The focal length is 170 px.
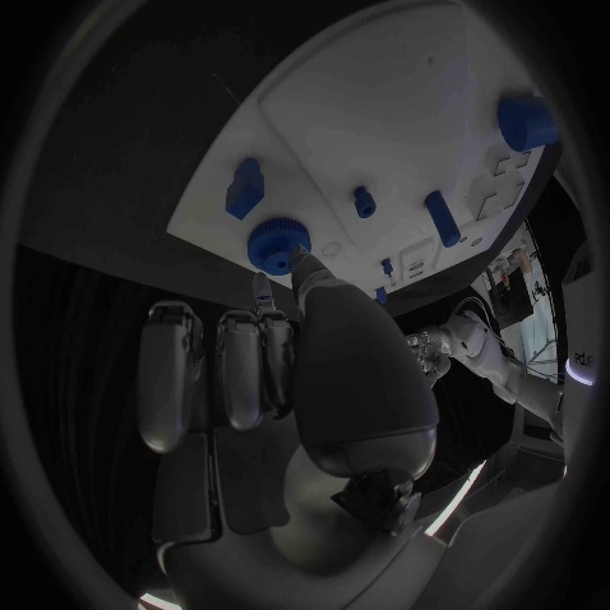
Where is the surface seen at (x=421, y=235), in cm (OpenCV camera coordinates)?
(15.2, -7.2, 18.7)

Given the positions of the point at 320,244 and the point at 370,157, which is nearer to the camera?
the point at 370,157

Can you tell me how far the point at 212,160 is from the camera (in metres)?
0.080

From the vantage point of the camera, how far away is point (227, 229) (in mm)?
132

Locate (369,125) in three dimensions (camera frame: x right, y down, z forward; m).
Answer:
(0.034, -0.075, 0.067)

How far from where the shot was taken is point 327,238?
0.170 metres

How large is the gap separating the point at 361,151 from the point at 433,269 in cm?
30.3

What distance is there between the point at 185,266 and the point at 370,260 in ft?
0.770

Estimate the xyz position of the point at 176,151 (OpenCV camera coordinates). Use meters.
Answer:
(-0.079, -0.077, 0.071)

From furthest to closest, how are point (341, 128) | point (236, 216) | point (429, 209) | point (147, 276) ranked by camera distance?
point (147, 276)
point (429, 209)
point (236, 216)
point (341, 128)

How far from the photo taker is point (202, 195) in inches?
3.89

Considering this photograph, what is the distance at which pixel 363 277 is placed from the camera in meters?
0.270

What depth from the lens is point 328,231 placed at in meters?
0.162

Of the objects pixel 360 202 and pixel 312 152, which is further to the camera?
pixel 360 202

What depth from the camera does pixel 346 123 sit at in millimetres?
66

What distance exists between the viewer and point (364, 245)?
6.71 inches

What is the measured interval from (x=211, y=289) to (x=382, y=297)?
0.303m

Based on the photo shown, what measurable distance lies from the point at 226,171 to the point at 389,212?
0.129 meters

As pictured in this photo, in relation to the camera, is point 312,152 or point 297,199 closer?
point 312,152

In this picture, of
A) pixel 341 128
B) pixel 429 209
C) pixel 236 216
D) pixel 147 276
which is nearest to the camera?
pixel 341 128

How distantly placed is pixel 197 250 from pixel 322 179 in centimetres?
13.3

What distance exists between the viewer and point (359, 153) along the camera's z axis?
0.270ft
